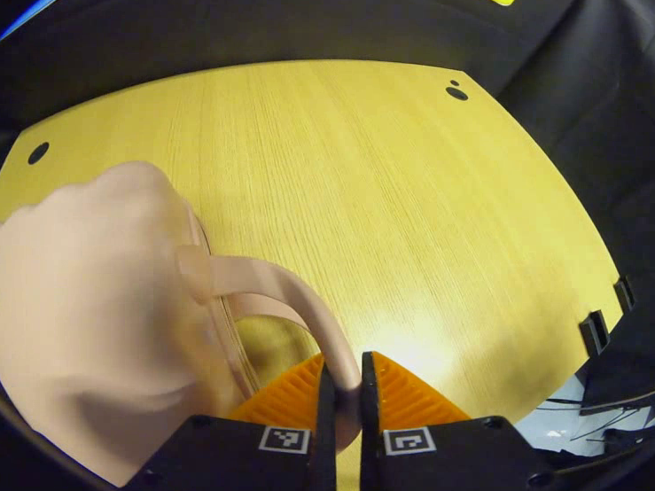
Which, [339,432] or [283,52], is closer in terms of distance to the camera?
[339,432]

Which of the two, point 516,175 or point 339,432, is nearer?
point 339,432

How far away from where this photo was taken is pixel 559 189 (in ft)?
1.22

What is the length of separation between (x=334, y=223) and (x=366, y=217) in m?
0.04

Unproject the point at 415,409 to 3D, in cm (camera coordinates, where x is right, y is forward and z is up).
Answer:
(2.9, 8.4, -6.8)

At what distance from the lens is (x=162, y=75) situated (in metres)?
0.30

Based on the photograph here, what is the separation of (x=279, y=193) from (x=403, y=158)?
0.541 feet

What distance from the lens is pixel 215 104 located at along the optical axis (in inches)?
12.42

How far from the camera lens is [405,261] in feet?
0.88

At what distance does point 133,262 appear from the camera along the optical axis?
0.442 feet

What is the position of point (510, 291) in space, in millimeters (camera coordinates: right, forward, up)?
(202, 270, -61)

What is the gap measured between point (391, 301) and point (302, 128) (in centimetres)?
24.9

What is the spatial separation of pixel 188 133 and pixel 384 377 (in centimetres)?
33.8

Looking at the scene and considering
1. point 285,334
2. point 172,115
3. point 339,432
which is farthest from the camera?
point 172,115

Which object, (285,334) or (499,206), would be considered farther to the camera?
(499,206)

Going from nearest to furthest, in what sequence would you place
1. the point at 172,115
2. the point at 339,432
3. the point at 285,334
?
the point at 339,432
the point at 285,334
the point at 172,115

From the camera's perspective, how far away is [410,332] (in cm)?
23.4

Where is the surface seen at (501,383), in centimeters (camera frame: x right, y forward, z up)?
(16.9, 21.9, -16.4)

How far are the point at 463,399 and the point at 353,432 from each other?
0.566 ft

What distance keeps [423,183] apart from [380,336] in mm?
204

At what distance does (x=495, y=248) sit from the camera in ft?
0.95

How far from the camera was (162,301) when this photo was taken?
0.13 metres

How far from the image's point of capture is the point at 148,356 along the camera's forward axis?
0.12 m
